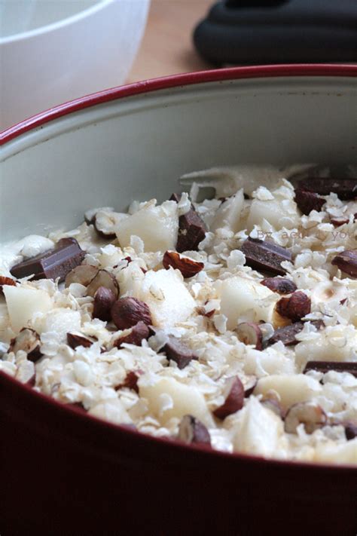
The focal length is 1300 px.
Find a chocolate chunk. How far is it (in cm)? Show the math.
Location: (52, 261)
Opposite edges: (13, 276), (83, 251)
Apparent span = sqrt((83 - 13)^2 + (276 - 251)^2) = 74 px
True span: about 3.0 cm
Depth = focal length * true span / apparent span = 1300 * 3.0 / 74 = 52.7 cm
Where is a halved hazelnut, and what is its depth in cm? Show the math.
Location: (304, 417)
Opposite edges: (285, 420), (325, 414)
Apparent span = sqrt((325 - 285)^2 + (420 - 414)^2) = 40 px
True span: about 1.3 cm
Depth = focal length * true span / apparent span = 1300 * 1.3 / 40 = 42.2 cm
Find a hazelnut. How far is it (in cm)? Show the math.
Location: (231, 398)
Opposite edges: (222, 418), (239, 378)
Apparent span = sqrt((239 - 222)^2 + (418 - 378)^2) = 43 px
True span: about 1.4 cm
Depth = focal length * true span / apparent span = 1300 * 1.4 / 43 = 42.3 cm
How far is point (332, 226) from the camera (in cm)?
53.9
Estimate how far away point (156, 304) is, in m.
0.488
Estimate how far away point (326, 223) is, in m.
0.543
